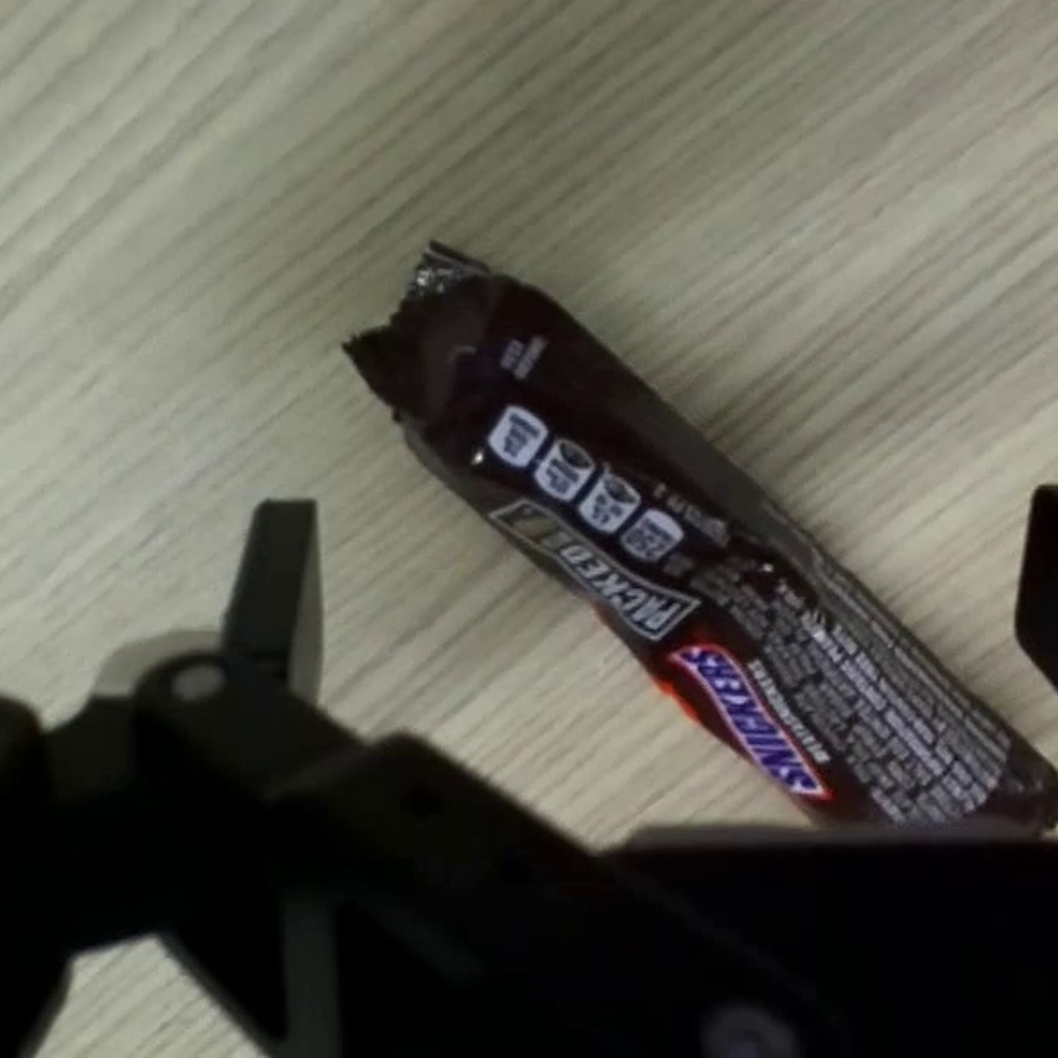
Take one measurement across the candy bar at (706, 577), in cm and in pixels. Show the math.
Real size ≈ 3.4 cm
Edges: (635, 656), (777, 502)
Size in the image = √((777 - 635)² + (656 - 502)²) = 209 px
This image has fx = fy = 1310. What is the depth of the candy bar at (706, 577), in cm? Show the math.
Depth = focal length × real size / size in the image = 1310 × 3.4 / 209 = 21.3 cm
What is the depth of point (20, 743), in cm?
10.5
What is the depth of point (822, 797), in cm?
21.3
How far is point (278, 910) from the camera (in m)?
0.10
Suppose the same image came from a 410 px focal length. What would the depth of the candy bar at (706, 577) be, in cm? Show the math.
Depth = focal length × real size / size in the image = 410 × 3.4 / 209 = 6.7 cm
